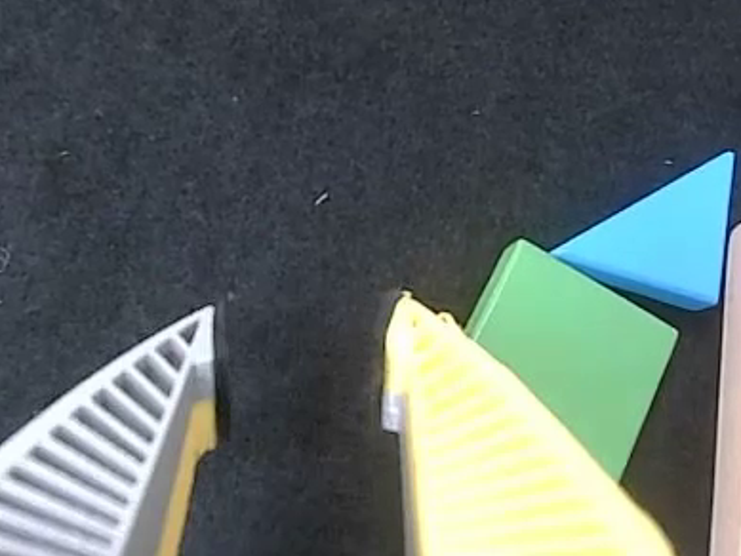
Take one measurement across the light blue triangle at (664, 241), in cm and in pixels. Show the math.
Real size ≈ 2.5 cm
Opposite edges: (640, 198), (703, 309)
Apparent size = √((703 − 640)² + (309 − 198)²) = 128 px
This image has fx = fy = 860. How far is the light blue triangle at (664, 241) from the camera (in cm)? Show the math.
Distance from the camera = focal length × real size / apparent size = 860 × 2.5 / 128 = 16.8 cm
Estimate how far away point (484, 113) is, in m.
0.18
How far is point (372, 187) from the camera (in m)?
0.17
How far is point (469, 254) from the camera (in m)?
0.17
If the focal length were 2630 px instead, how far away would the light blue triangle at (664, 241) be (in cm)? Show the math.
Distance from the camera = focal length × real size / apparent size = 2630 × 2.5 / 128 = 51.4 cm
